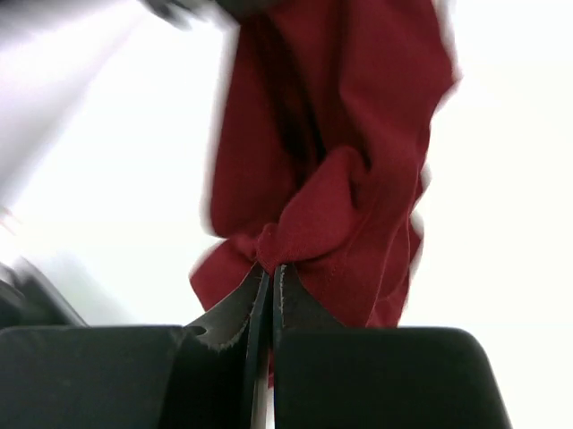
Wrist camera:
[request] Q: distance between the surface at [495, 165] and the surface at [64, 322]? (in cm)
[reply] 55.6
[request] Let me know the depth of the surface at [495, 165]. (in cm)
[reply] 38.0
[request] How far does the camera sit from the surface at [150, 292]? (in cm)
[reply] 44.3
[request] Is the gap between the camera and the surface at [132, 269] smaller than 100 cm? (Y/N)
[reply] Y
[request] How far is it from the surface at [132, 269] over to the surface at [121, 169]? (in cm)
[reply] 17.7
